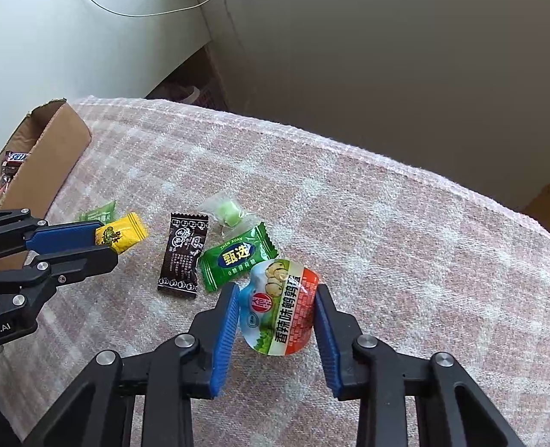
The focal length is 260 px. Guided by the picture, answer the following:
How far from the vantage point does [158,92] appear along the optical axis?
67.3cm

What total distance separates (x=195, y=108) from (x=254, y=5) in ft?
1.312

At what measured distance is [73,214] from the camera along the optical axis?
203 millimetres

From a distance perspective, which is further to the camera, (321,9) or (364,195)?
(321,9)

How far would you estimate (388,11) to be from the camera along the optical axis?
322 millimetres

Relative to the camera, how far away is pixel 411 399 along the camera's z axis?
0.351ft

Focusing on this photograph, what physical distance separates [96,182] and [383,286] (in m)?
0.259

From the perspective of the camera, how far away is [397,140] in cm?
57.5

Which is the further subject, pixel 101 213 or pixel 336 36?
pixel 336 36

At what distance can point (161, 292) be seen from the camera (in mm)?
156

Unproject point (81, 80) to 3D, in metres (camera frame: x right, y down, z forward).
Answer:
(-0.365, -0.272, 0.344)

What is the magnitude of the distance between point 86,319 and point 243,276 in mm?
132

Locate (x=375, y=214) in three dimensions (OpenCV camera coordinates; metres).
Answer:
(0.061, -0.005, 0.154)

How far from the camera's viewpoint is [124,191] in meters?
0.200

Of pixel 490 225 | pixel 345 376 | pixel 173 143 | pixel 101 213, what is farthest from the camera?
pixel 173 143

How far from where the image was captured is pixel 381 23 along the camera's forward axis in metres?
0.351

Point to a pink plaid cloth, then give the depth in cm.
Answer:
[398, 232], 14.7 cm

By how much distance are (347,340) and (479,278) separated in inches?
4.34

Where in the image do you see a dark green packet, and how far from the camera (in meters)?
(237,255), 0.151 meters

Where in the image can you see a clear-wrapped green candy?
(229, 212)

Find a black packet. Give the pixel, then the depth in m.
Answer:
(181, 253), 0.153 m
